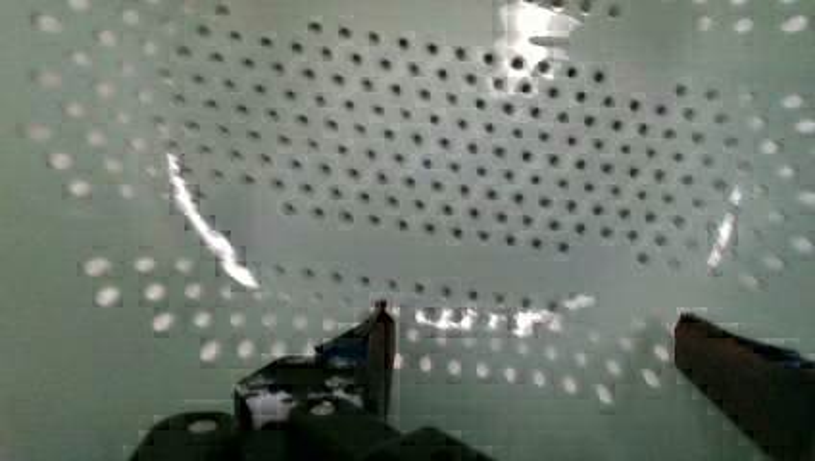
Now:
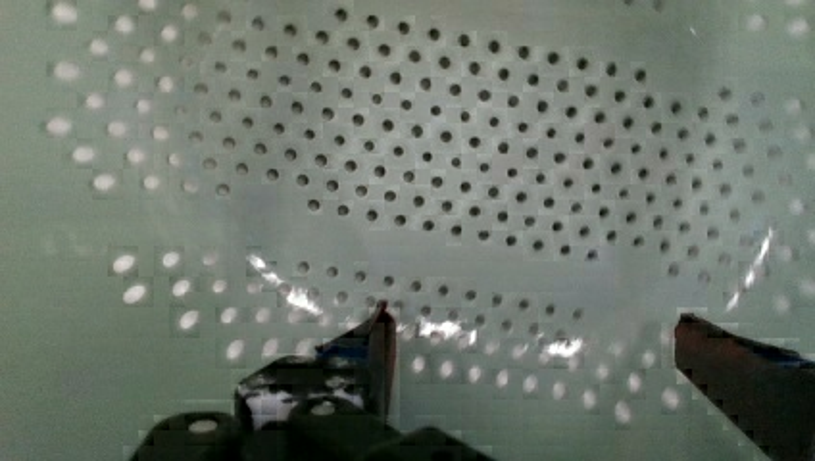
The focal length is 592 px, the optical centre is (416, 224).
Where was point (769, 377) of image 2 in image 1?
on the gripper
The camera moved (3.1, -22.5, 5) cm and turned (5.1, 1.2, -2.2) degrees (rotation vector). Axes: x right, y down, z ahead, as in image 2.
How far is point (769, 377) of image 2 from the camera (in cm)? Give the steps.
Match in image 1: it moves with the camera, so can't triangulate
Estimated depth ≈ 12.8 cm
